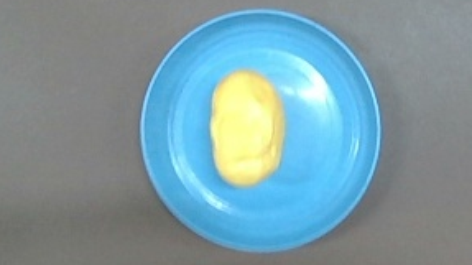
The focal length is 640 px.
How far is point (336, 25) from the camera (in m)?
0.53
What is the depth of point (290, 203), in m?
0.54
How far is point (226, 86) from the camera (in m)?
0.50
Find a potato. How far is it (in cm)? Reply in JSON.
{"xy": [247, 129], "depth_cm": 49.6}
